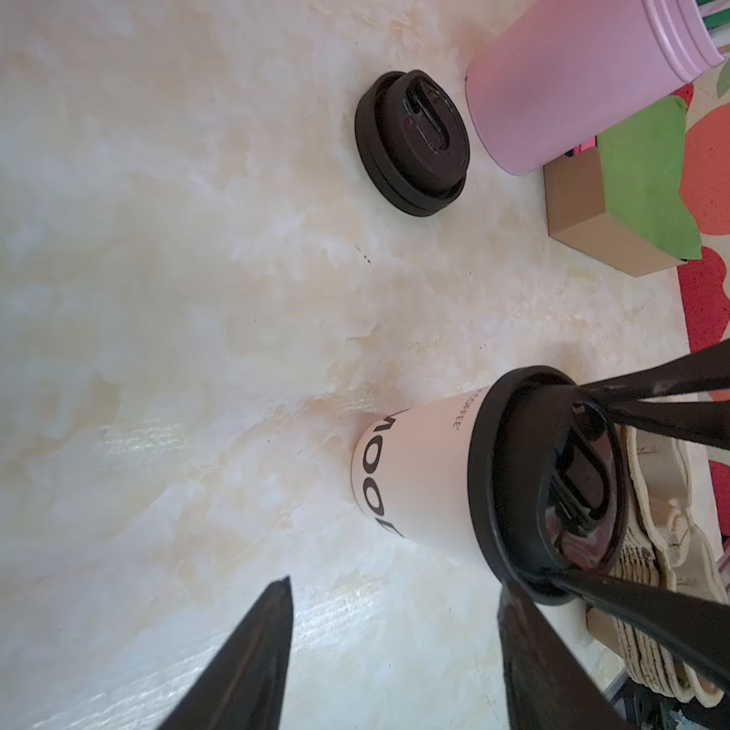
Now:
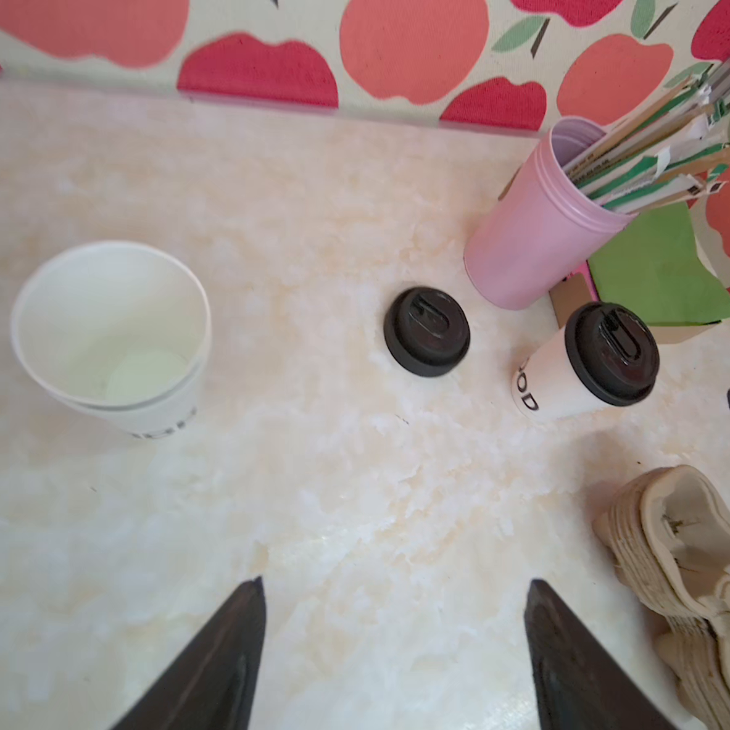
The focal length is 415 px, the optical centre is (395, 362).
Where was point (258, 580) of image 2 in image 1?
[91, 440]
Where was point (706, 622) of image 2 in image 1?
[655, 554]
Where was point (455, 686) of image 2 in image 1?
[382, 614]
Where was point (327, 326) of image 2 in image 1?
[273, 70]
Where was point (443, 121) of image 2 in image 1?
out of view
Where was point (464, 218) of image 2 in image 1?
[472, 28]
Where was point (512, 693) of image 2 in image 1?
[444, 621]
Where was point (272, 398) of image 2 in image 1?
[159, 141]
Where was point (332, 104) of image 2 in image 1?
out of view
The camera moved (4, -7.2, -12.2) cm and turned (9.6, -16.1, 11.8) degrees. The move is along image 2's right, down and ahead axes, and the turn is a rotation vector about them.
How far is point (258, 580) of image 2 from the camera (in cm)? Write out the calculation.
Match in image 1: (91, 440)
Lens distortion: small, but non-square pixels can throw off triangulation
Depth ≈ 30.5 cm
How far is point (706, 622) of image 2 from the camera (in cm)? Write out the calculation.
Match in image 1: (655, 554)
Lens distortion: small, but non-square pixels can throw off triangulation
Depth ≈ 33.8 cm
